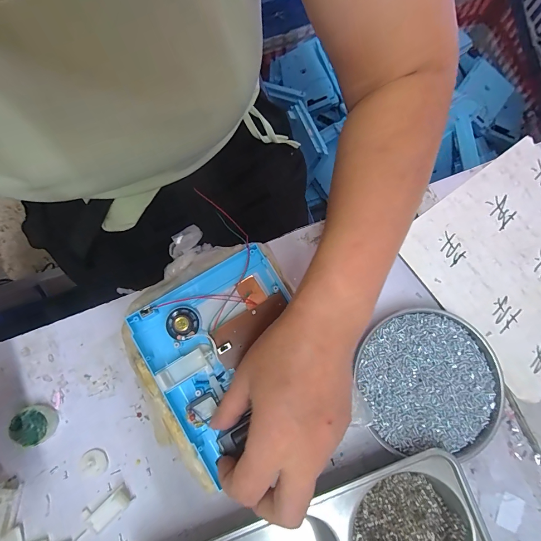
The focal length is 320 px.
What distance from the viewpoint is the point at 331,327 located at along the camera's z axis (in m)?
0.200

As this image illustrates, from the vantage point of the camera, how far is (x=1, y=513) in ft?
0.865

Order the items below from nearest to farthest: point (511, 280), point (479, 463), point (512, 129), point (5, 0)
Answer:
point (5, 0)
point (479, 463)
point (511, 280)
point (512, 129)

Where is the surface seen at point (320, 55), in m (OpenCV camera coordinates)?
(0.115, -0.493, 0.752)

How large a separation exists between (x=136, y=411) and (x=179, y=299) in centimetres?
11.6

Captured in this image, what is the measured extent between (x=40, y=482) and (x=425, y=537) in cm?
34.0

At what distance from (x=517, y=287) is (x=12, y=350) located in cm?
51.0

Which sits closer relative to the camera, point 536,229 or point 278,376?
point 278,376

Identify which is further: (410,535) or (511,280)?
(511,280)

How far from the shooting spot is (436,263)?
0.331 metres

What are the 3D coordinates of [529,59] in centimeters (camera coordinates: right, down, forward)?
(70.9, -57.5, 89.0)

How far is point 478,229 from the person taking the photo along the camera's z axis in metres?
0.346

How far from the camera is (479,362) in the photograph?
300mm

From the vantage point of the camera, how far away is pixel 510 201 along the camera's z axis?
1.159ft

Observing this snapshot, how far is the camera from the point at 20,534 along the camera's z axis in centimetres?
26.7

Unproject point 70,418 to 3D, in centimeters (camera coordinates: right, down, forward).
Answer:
(-18.7, 13.8, 29.4)

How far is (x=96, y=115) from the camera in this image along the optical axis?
0.205 meters

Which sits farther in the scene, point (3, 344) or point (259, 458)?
point (3, 344)

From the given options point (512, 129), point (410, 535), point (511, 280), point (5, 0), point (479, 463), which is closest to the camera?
point (5, 0)

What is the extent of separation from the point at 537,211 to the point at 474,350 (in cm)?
17.9

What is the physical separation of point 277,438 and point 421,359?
0.190 metres

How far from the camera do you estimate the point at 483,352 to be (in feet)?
0.990

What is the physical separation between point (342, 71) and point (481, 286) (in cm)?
24.7
